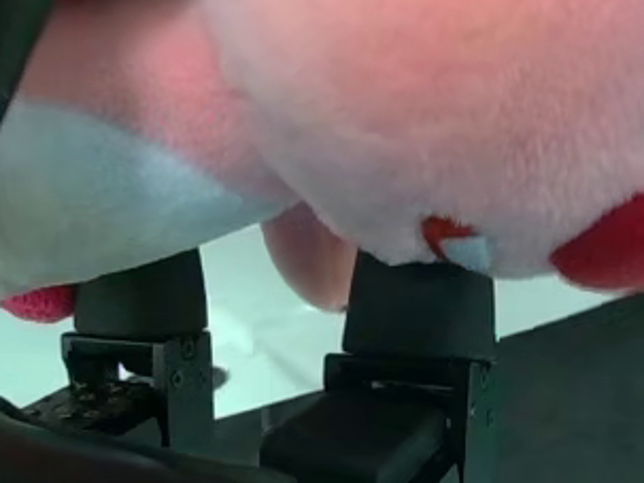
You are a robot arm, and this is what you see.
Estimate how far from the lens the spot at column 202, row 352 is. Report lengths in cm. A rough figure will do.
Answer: 16 centimetres from the camera.
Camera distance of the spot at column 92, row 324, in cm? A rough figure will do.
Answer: 14 centimetres.
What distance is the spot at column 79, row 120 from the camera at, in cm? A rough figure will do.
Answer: The depth is 9 centimetres.
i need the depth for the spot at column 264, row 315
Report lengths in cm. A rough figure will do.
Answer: It's 38 centimetres away.
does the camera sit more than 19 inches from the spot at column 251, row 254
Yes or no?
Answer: no
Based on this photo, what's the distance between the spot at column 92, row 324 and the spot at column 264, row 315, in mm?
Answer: approx 235 millimetres
